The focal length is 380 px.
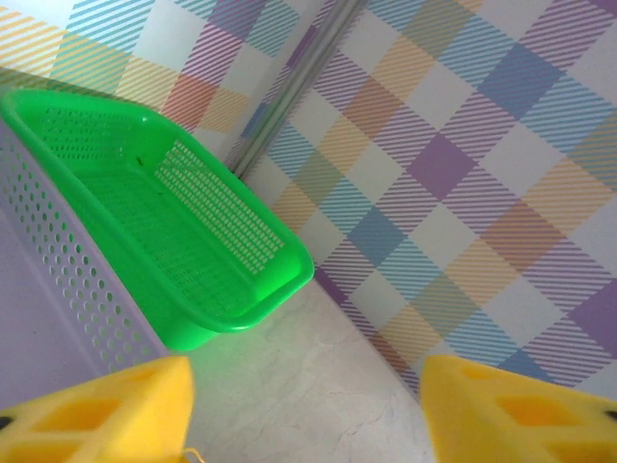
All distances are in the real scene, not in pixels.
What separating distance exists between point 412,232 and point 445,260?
0.255 feet

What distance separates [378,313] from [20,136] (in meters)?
0.622

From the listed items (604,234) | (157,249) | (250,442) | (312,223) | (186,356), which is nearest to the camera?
(250,442)

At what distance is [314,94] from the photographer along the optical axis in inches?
30.85

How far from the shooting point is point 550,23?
574 mm

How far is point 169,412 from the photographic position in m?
0.080

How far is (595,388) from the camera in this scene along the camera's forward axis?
1.890 feet

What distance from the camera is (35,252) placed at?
14.77 inches

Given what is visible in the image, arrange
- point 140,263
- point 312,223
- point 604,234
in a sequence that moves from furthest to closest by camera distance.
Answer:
point 312,223
point 604,234
point 140,263

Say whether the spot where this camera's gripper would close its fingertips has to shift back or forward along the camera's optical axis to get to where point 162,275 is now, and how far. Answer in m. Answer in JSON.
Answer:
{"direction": "forward", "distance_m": 0.249}

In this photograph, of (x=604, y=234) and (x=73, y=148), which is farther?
(x=604, y=234)

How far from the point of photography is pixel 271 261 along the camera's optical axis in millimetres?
564

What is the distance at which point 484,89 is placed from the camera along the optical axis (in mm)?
627

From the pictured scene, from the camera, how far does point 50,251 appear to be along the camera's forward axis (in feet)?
1.193

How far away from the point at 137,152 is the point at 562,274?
2.295 feet

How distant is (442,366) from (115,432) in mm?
65

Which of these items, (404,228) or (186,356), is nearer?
(186,356)

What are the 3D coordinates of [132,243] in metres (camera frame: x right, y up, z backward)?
(-0.157, -0.010, -0.346)

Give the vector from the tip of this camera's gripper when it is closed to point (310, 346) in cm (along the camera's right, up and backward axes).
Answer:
(1.1, -13.3, -46.6)

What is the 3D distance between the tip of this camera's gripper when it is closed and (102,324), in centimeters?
30.1

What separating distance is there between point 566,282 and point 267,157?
2.006ft

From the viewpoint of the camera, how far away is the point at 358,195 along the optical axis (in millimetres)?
752

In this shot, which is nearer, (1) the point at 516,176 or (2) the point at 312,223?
(1) the point at 516,176

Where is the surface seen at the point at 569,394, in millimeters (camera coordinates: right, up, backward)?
(49, -30, -70)

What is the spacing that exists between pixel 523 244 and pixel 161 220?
57.1 centimetres

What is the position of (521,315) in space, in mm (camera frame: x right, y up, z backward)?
(360, -137, -620)

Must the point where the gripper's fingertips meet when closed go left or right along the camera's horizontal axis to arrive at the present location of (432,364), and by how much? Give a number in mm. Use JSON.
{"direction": "right", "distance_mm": 29}
